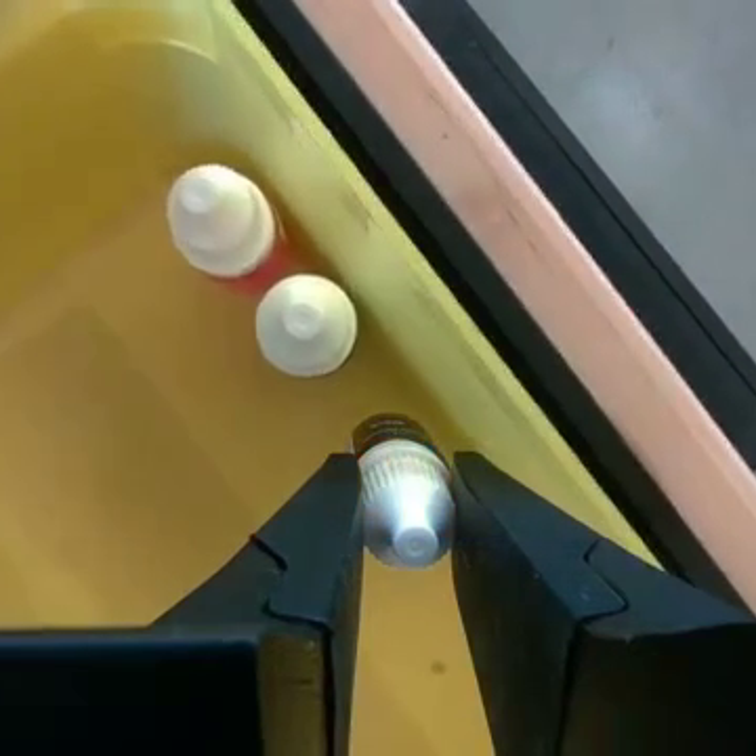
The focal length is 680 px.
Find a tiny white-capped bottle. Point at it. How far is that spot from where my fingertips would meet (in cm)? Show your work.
Where the fingertips would meet: pixel (418, 489), depth ≈ 10.9 cm
Tiny white-capped bottle: pixel (227, 238), depth ≈ 10.6 cm
Forward = object depth − fingertip depth = 10.6 − 10.9 = -0.3 cm
Right of the fingertips ≈ -3.0 cm
Down from the fingertips ≈ -3.9 cm
Distance = √(forward² + right² + down²) = √((-0.3)² + (-3.0)² + (-3.9)²) = 4.9 cm
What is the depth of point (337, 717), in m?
0.068
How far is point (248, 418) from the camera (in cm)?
14.9
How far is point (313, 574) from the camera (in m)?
0.067
